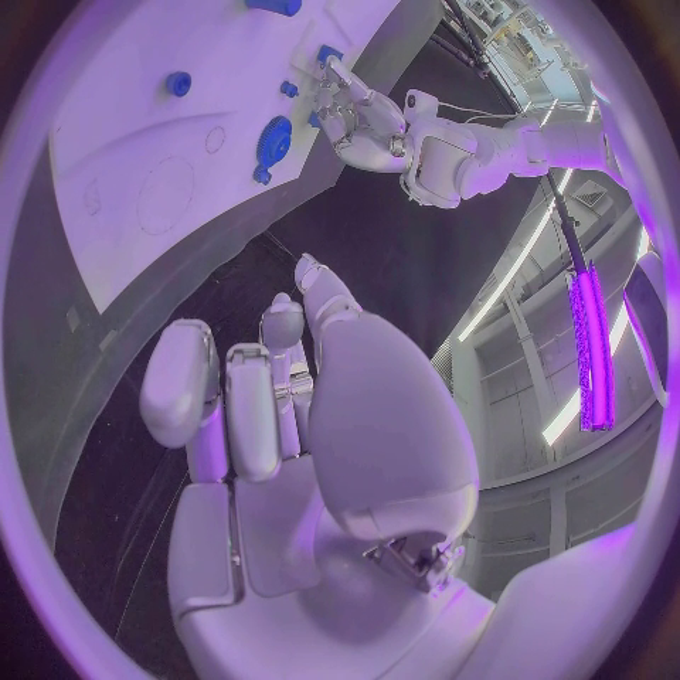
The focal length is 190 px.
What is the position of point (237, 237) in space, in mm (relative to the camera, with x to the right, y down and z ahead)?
(-167, -143, 290)

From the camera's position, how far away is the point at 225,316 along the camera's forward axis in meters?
0.698

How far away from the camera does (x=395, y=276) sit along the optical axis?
3.407 ft

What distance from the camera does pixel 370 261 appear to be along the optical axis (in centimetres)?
98.8

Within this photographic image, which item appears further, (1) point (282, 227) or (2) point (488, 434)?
(2) point (488, 434)

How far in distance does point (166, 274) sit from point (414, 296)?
118.2 centimetres

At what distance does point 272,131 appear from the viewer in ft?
0.553

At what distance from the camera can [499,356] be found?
2223 millimetres

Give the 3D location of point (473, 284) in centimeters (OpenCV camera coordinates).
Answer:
(93.8, -29.6, 105.1)

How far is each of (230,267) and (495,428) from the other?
3096 millimetres

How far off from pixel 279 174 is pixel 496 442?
2.983 metres

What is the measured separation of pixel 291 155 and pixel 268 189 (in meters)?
0.062

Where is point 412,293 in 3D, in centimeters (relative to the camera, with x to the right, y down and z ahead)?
(48.8, -22.3, 110.0)

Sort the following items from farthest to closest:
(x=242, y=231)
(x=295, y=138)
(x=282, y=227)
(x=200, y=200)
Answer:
1. (x=282, y=227)
2. (x=242, y=231)
3. (x=295, y=138)
4. (x=200, y=200)

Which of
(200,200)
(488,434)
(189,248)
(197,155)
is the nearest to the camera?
(197,155)

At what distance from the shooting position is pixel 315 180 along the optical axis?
1.530ft

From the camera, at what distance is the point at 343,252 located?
966 mm

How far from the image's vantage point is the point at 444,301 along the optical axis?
1126mm

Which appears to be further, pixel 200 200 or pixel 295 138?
pixel 295 138

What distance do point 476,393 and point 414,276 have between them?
190.7cm

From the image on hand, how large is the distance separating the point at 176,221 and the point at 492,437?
307.2 cm

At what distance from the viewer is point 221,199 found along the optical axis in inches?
7.40

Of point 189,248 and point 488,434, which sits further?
point 488,434
